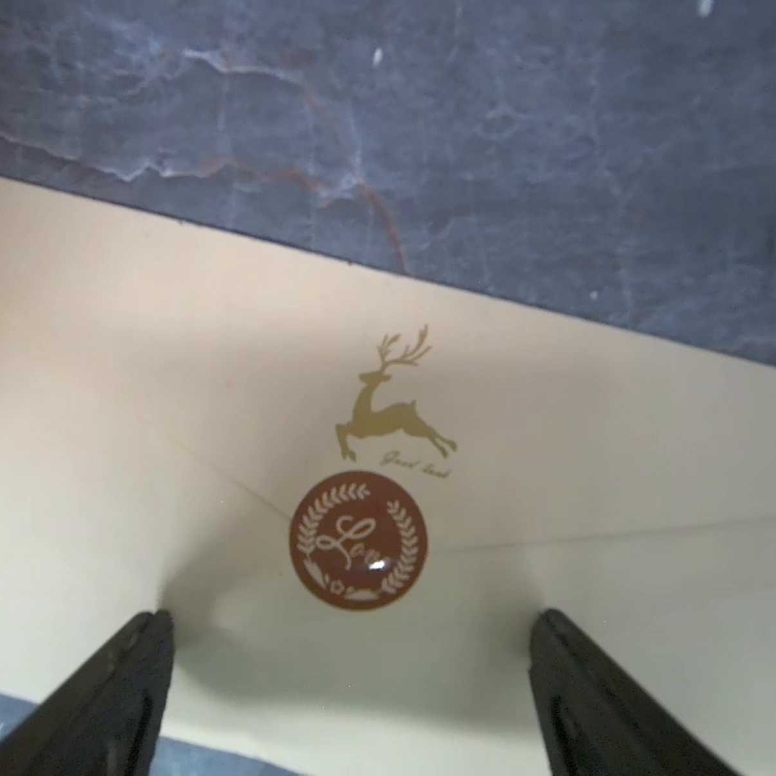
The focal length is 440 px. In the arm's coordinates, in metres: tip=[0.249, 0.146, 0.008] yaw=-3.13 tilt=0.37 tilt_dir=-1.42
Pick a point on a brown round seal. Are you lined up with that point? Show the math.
Brown round seal: pixel (357, 541)
Spot straight below the gripper: (352, 624)
Error right in the picture ~ 0.001 m
Error up in the picture ~ 0.019 m
Picture right, in the arm's axes = (cos(yaw), sin(yaw)) = (cos(-3.13), sin(-3.13)) = (-1.000, -0.012)
Picture up, in the arm's axes = (-sin(yaw), cos(yaw)) = (0.012, -1.000)
Move = error right * picture right + error up * picture up = 0.001 * (-1.000, -0.012) + 0.019 * (0.012, -1.000) = (-0.001, -0.019) m
Goal = tip + move = (0.249, 0.146) + (-0.001, -0.019) = (0.248, 0.127) m
Distance to move = sqrt((-0.001)**2 + (-0.019)**2) = 0.019 m
Lined up (within 0.02 m)? 0.019 < 0.02, so yes
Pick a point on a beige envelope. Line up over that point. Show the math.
Beige envelope: pixel (75, 437)
Spot straight below the gripper: (352, 624)
Error right in the picture ~ -0.062 m
Error up in the picture ~ 0.040 m
Picture right, in the arm's axes = (cos(yaw), sin(yaw)) = (cos(-3.13), sin(-3.13)) = (-1.000, -0.012)
Picture up, in the arm's axes = (-sin(yaw), cos(yaw)) = (0.012, -1.000)
Move = error right * picture right + error up * picture up = -0.062 * (-1.000, -0.012) + 0.040 * (0.012, -1.000) = (0.062, -0.039) m
Goal = tip + move = (0.249, 0.146) + (0.062, -0.039) = (0.311, 0.107) m
Distance to move = sqrt(0.062**2 + (-0.039)**2) = 0.073 m
Lined up already (within 0.02 m)? 0.073 >= 0.02, so no
